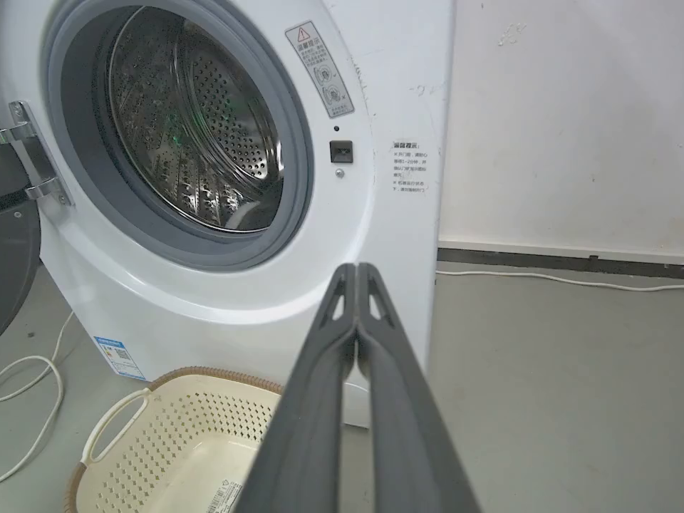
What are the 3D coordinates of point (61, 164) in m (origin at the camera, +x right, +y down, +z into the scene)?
(-0.405, -0.132, 0.516)

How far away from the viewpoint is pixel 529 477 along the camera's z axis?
53.2cm

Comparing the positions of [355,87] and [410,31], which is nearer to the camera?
[410,31]

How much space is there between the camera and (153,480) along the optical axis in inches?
21.62

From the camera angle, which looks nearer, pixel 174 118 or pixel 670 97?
pixel 174 118

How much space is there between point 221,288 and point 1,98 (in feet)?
1.261

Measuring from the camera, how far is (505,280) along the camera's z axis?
0.939 m

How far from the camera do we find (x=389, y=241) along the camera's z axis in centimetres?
40.1

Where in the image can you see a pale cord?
[60, 398]

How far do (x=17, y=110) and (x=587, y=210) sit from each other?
1128 mm

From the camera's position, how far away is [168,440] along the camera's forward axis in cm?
57.9

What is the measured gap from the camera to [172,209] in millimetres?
605

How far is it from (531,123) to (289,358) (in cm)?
76.2

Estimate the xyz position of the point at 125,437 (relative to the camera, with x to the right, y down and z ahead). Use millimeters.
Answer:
(-330, 275, 515)

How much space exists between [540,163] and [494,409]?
0.597 m

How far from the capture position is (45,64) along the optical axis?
441mm

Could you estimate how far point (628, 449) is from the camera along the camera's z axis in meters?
0.548

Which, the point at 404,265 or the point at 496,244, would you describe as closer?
the point at 404,265
